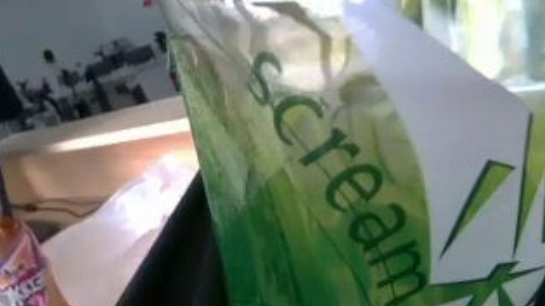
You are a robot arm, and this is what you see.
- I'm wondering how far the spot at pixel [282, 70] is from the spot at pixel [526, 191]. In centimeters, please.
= 3.5
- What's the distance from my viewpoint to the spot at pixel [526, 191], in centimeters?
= 7.1
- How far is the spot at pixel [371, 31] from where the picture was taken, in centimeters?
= 6.3
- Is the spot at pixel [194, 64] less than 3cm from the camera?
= Nope
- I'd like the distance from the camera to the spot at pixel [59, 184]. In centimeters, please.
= 140.3
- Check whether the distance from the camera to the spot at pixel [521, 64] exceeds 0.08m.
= Nope
